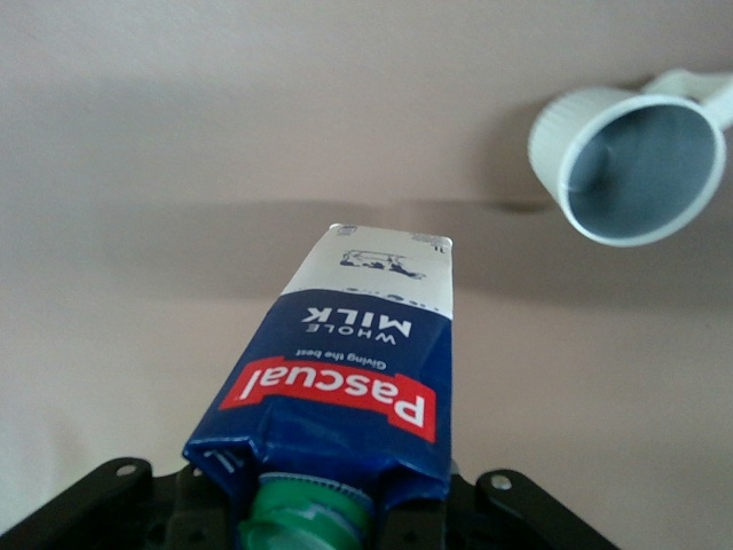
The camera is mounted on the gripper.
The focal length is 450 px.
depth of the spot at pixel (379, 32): 30.3 cm
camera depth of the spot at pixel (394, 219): 36.5 cm
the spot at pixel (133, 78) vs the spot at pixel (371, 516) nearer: the spot at pixel (371, 516)
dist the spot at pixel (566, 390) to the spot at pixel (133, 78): 46.1 cm
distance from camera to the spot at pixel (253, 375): 11.0 cm
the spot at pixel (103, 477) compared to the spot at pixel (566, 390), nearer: the spot at pixel (103, 477)
